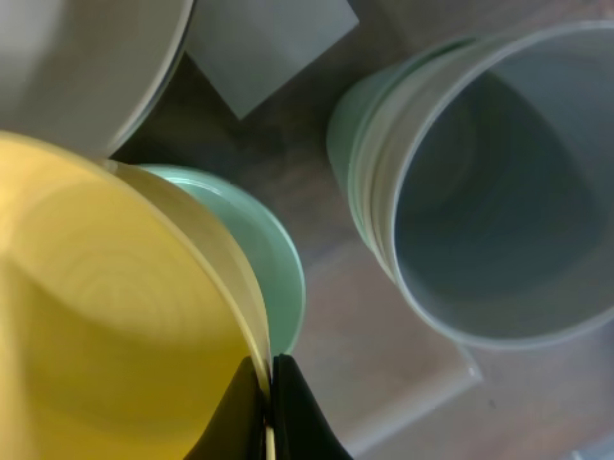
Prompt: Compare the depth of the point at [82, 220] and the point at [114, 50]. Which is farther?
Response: The point at [114, 50].

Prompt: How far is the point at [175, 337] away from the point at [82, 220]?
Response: Approx. 1.9 inches.

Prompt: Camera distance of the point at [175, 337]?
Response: Approx. 5.3 inches.

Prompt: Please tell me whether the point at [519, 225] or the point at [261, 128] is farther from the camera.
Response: The point at [261, 128].

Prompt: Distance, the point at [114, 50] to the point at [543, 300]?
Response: Approx. 6.5 inches.

